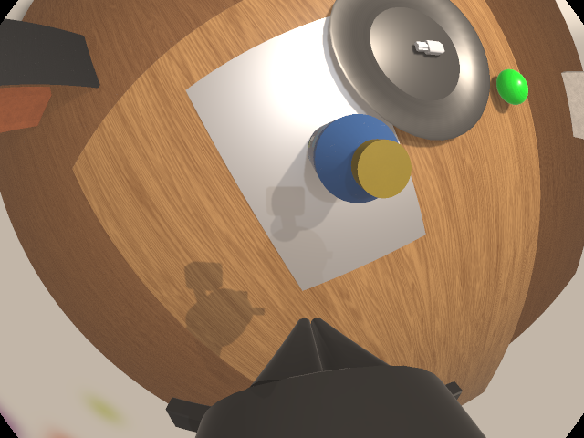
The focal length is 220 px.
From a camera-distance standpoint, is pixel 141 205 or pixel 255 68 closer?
pixel 255 68

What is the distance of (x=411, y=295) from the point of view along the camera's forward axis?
0.322 meters

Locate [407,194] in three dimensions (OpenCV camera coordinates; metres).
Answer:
(0.151, -0.032, 0.256)

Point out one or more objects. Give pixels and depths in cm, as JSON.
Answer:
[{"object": "bottle", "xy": [369, 161], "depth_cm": 9.8}, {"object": "ball", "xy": [503, 92], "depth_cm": 17.0}, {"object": "plug", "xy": [430, 47], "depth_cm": 16.8}, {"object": "plate", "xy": [409, 73], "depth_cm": 19.6}]

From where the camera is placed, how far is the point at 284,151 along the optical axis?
0.794 ft

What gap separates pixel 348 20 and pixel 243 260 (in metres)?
0.339

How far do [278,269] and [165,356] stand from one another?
8.930 ft

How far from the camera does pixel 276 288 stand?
1.039 feet

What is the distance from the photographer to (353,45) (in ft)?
0.598

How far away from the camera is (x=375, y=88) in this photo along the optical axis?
20.0cm

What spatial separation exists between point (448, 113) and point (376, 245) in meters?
0.206

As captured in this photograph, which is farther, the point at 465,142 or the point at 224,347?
the point at 224,347

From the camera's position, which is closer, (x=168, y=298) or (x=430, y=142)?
(x=430, y=142)

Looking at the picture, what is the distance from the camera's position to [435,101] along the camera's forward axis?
0.674 feet

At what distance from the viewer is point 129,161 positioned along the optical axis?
0.248 meters

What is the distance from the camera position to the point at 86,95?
0.935 meters

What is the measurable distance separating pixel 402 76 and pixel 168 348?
2761mm

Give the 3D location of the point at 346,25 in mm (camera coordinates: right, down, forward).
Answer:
(61, -217, 171)
